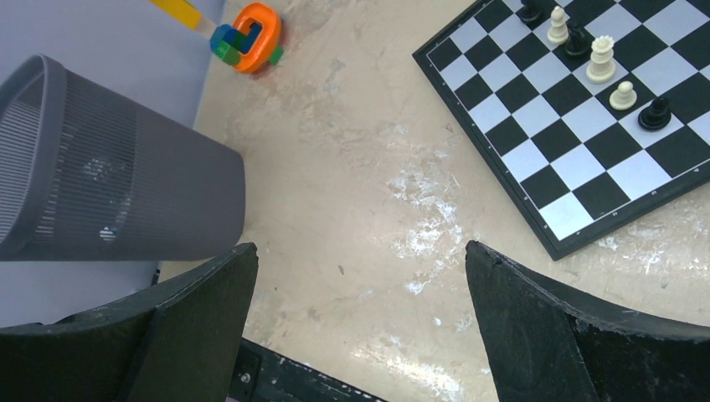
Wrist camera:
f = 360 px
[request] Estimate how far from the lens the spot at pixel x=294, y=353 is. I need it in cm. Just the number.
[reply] 51.8
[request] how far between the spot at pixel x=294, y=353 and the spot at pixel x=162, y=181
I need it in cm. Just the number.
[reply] 30.2
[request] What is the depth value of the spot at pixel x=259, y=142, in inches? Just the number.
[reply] 25.3
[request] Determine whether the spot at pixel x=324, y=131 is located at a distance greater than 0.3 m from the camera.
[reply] Yes.
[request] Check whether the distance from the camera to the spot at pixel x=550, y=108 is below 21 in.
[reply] Yes.
